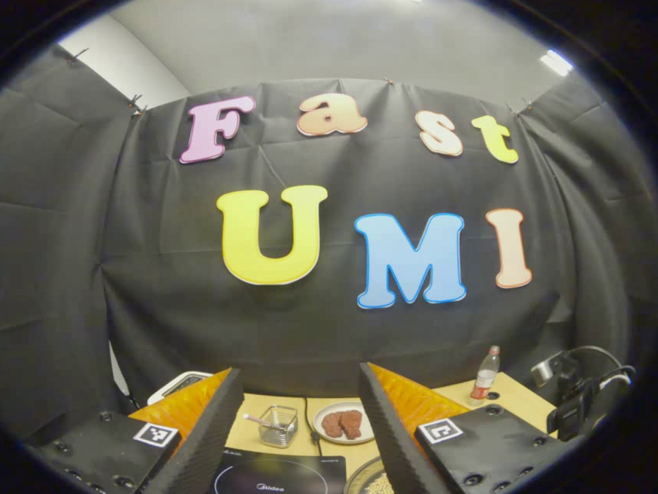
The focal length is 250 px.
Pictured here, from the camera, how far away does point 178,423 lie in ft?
0.20

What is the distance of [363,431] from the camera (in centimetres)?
47.8

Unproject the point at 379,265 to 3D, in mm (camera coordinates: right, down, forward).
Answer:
(151, 61, 718)

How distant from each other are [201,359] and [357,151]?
1.00 meters

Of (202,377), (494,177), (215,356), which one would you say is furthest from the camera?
(494,177)

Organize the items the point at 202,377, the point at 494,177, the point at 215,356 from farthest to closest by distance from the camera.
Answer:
the point at 494,177 → the point at 215,356 → the point at 202,377

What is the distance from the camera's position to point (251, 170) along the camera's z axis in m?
0.81

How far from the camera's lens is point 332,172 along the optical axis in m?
0.81

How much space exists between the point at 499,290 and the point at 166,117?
1670 millimetres

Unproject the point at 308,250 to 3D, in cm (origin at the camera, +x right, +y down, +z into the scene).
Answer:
(-6.0, 1.0, 72.1)

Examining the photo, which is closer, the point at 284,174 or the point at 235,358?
the point at 235,358

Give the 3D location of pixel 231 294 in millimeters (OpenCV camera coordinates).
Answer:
(-295, 165, 694)

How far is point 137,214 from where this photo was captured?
723 mm

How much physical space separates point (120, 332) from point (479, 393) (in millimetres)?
1289

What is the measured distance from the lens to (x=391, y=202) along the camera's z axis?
0.77m

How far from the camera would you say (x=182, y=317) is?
2.229 feet

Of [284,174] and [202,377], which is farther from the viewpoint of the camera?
[284,174]

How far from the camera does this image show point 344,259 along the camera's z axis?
0.72 metres

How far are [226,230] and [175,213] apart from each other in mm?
228

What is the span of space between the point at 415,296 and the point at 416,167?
50.3 cm

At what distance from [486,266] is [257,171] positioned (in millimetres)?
867

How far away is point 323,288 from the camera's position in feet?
2.31
